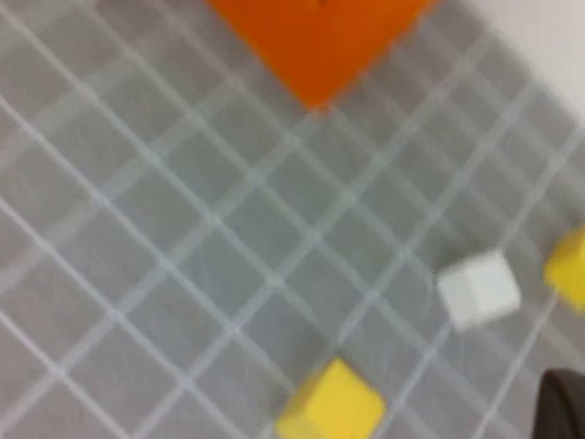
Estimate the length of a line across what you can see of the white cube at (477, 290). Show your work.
Real span ~ 4.5 cm
Opposite edges: (444, 305), (513, 275)
Span in pixels = sqrt((513 - 444)**2 + (305 - 275)**2) = 75 px
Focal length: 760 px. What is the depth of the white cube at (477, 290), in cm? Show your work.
Distance = focal length * real span / span in pixels = 760 * 4.5 / 75 = 45.6 cm
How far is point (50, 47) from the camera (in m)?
0.418
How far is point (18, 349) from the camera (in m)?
0.356
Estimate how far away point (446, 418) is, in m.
0.439
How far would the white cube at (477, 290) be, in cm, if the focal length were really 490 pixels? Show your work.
Distance = focal length * real span / span in pixels = 490 * 4.5 / 75 = 29.4 cm
